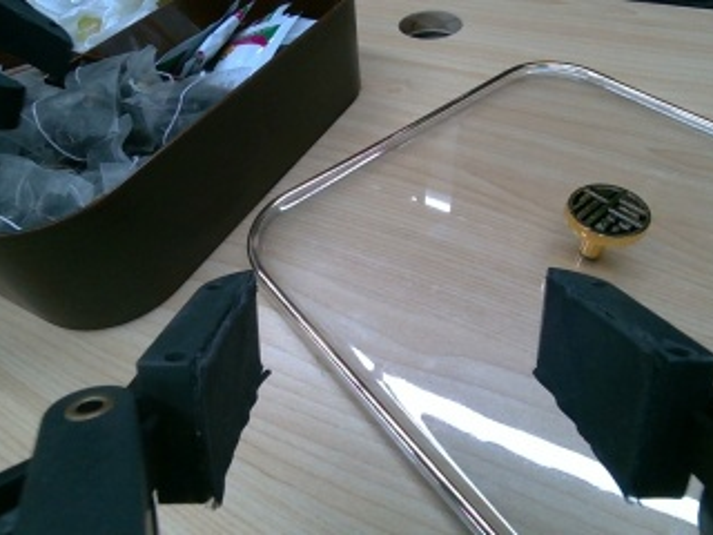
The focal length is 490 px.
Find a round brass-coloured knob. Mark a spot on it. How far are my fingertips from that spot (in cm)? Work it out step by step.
Where the fingertips would meet: pixel (396, 295), depth ≈ 11.2 cm
Round brass-coloured knob: pixel (607, 212), depth ≈ 19.9 cm
Ahead = object depth − fingertip depth = 19.9 − 11.2 = 8.7 cm
Right of the fingertips ≈ 9.4 cm
Down from the fingertips ≈ -2.9 cm
Total distance = √(ahead² + right² + down²) = √(8.7² + 9.4² + (-2.9)²) = 13.1 cm
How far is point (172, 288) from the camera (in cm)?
22.3
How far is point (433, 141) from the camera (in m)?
0.285
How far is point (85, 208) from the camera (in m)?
0.172
